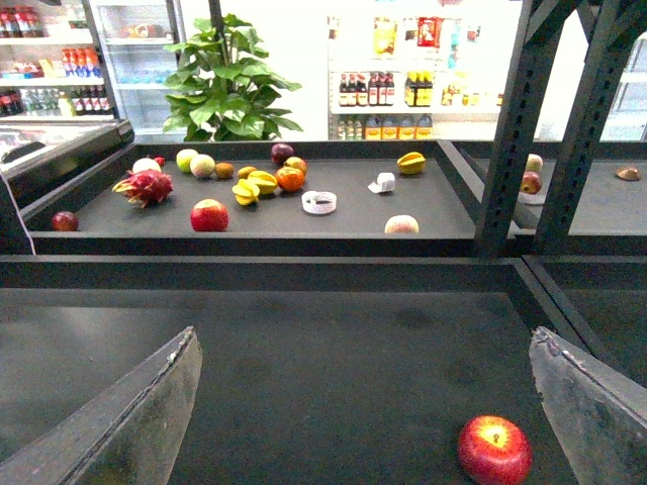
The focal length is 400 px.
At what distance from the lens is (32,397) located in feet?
1.98

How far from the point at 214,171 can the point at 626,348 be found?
1.22 meters

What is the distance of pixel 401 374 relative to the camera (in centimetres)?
63.3

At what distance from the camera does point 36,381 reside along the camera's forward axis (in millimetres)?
631

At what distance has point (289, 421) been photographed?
56.6 centimetres

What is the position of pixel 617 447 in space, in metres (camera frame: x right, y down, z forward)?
(0.054, 0.037, 0.074)

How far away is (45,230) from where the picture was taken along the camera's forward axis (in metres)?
1.04

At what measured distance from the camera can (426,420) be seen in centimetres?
56.1

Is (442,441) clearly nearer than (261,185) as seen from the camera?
Yes

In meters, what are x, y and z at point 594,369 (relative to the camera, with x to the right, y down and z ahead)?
(0.054, 0.024, 0.080)

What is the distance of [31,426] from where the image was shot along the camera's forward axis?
0.56 m

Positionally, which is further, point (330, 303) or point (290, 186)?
point (290, 186)

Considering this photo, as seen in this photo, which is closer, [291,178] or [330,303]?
[330,303]

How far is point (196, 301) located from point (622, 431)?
0.79 metres

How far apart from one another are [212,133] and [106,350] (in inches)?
73.38

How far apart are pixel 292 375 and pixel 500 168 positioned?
0.50m

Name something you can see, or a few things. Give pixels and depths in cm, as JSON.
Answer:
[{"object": "red apple", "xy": [494, 451], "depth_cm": 45.6}]

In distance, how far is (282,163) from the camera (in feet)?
4.76
